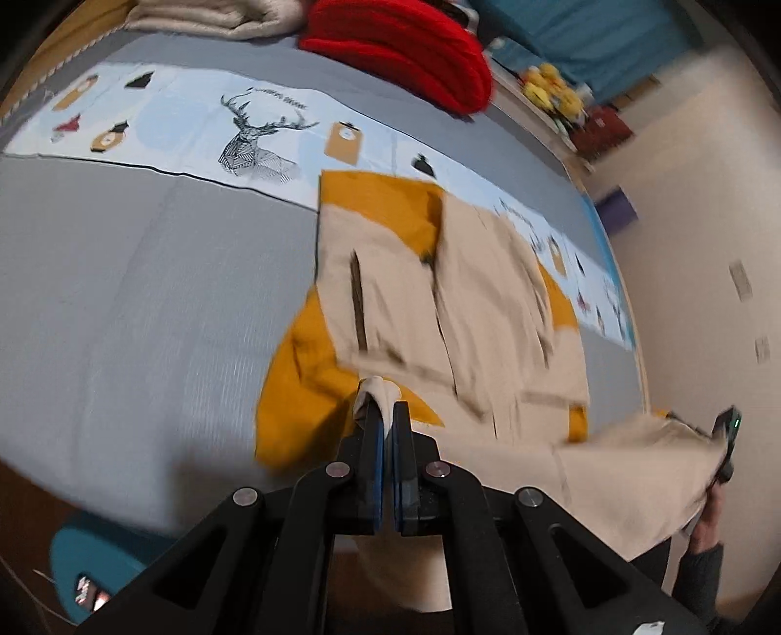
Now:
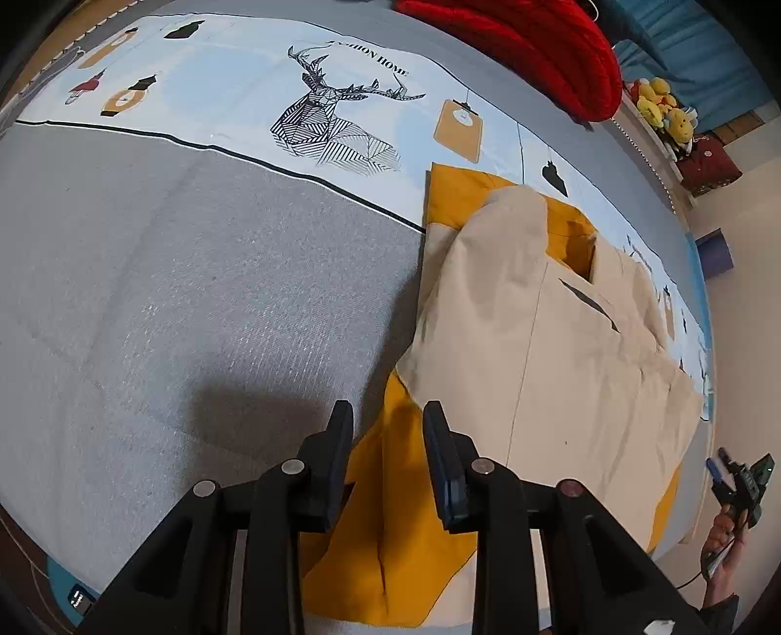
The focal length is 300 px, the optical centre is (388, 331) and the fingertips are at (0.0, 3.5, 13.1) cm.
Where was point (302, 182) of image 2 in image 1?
[243, 192]
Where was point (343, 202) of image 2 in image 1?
[269, 202]
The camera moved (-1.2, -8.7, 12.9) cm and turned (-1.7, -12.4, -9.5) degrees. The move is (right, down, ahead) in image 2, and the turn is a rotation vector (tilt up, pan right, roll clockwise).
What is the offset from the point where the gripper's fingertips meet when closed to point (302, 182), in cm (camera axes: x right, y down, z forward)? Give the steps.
Match in image 1: (243, 192)
Lens distortion: too large to triangulate
Depth by eye ≈ 20.2 cm
Right of the camera ≈ -6.5 cm
Down from the camera ≈ -11.3 cm
Offset = (right, down, depth) − fingertips = (-6.5, -11.3, 20.2) − (0.0, 3.5, 13.1) = (-6.5, -14.8, 7.1) cm
Would the fingertips close on that exact spot? no
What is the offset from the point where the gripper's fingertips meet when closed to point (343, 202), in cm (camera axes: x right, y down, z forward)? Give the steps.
Match in image 1: (269, 202)
Lens distortion: too large to triangulate
Depth by eye ≈ 21.1 cm
Right of the camera ≈ -3.4 cm
Down from the camera ≈ -9.8 cm
Offset = (right, down, depth) − fingertips = (-3.4, -9.8, 21.1) − (0.0, 3.5, 13.1) = (-3.4, -13.3, 8.0) cm
Would the fingertips close on that exact spot? no
